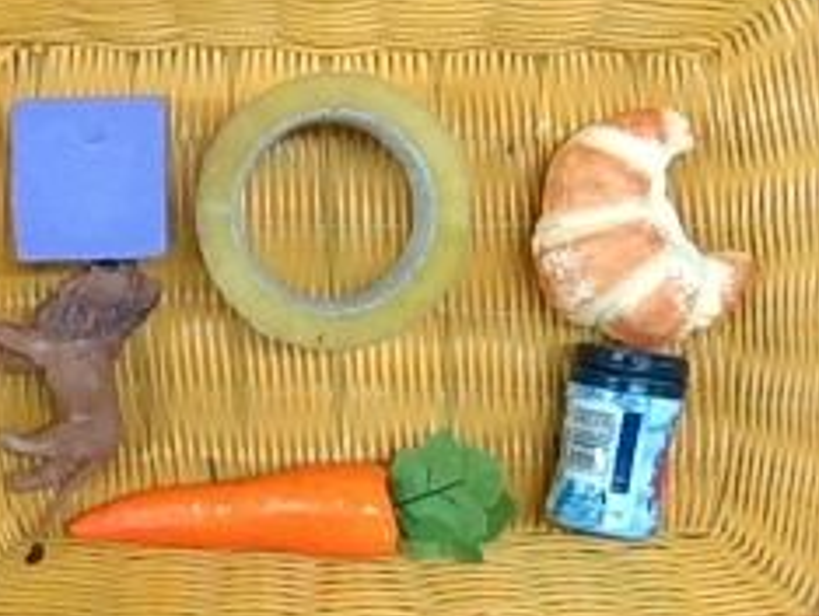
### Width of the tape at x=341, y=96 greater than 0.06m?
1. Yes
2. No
1

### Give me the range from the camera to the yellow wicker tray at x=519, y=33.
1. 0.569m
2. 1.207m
1

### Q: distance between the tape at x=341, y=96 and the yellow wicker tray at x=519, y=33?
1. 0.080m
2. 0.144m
1

